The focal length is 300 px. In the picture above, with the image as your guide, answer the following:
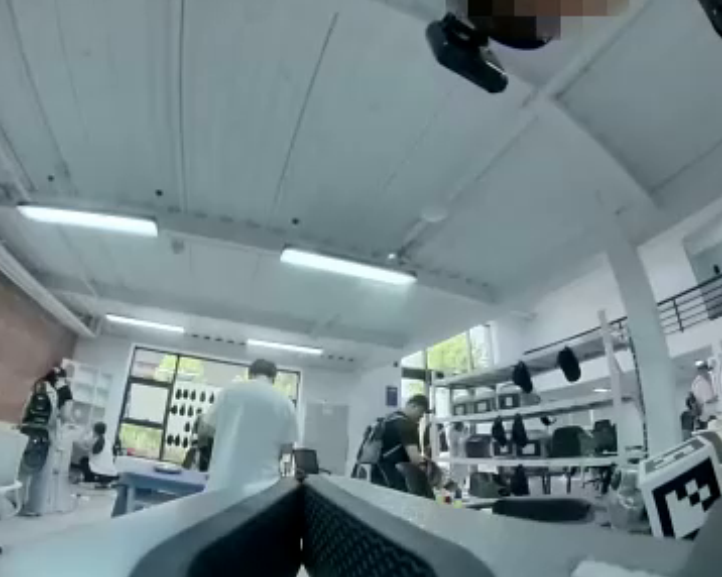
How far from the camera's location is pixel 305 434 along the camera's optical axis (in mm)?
5301

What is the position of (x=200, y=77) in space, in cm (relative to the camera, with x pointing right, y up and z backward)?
(-86.5, 125.8, -144.4)

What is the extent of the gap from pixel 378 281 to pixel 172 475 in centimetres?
285.0

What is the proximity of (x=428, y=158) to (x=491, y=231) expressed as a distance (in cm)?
107.9

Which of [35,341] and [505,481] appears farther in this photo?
[35,341]

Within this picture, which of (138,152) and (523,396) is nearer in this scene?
(138,152)

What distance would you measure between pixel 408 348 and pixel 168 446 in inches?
196.86

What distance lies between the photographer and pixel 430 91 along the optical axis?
1.66 m

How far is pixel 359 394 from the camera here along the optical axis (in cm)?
591.9

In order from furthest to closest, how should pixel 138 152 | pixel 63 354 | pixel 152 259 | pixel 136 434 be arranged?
pixel 136 434 > pixel 63 354 > pixel 152 259 > pixel 138 152

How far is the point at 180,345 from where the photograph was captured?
5392mm

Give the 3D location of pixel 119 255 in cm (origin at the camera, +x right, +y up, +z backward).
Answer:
(-279.9, 46.5, -290.8)

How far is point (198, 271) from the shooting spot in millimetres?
3313

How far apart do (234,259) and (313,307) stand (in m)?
1.43

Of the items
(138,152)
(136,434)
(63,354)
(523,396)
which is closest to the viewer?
(138,152)

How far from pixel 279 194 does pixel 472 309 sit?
306.0cm

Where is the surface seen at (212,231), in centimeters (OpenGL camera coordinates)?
(-129.5, 53.8, -248.8)

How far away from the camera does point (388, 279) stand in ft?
9.15

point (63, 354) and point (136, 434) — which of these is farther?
point (136, 434)

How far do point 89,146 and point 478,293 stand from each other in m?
4.08

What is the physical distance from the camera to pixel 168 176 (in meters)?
2.05

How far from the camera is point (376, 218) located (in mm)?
2650

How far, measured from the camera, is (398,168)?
7.114 ft
